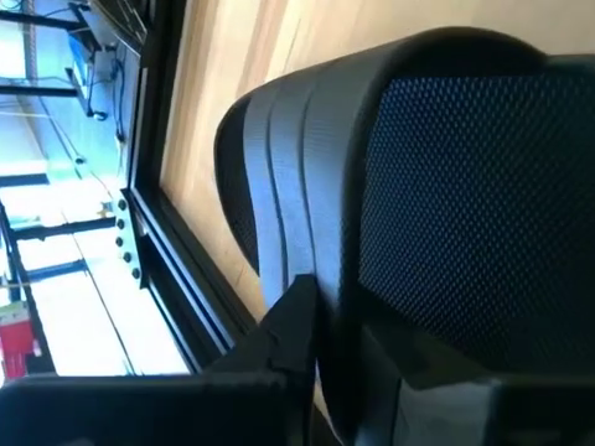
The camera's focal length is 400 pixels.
distance the surface at (454, 316) to the surface at (298, 424) (cm):
10.0
the black slide at (491, 186) distance to camera (cm):
10.7
the surface at (541, 102) camera range (cm):
9.4
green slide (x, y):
Not visible
